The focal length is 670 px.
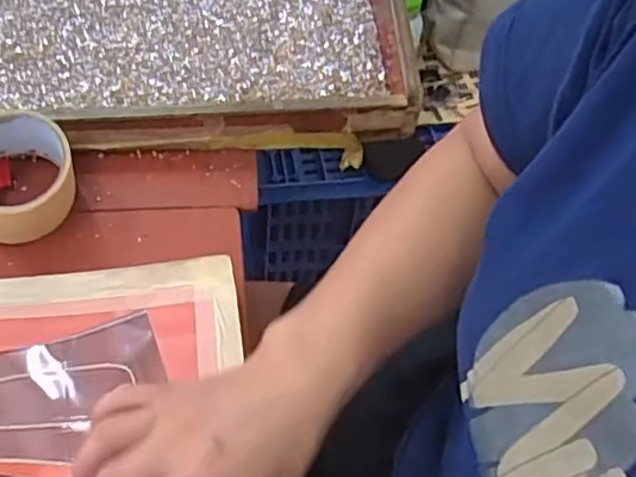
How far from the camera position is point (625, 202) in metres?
0.282

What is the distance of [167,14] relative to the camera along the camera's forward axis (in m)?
0.614

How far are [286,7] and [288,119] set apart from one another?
0.481ft

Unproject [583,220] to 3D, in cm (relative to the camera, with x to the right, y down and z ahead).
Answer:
(10.0, -0.8, 29.8)

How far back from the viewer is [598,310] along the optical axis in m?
0.282

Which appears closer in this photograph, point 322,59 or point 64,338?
point 64,338

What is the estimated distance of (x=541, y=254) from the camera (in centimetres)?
31.3

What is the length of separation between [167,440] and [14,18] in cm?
46.2

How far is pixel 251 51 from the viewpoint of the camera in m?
0.586

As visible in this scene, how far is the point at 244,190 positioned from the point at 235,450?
23.6 centimetres

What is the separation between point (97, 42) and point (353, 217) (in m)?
0.497

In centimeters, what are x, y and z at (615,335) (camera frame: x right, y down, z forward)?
(10.2, 3.4, 27.5)

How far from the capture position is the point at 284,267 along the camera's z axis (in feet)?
3.414

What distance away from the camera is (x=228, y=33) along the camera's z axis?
598 mm

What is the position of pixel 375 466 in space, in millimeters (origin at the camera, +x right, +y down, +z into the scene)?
(37, 169, 535)

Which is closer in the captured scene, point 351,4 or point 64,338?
point 64,338

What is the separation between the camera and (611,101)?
298mm

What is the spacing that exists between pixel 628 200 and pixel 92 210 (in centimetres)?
35.3

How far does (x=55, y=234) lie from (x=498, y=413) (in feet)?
1.053

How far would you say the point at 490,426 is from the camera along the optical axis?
318 mm
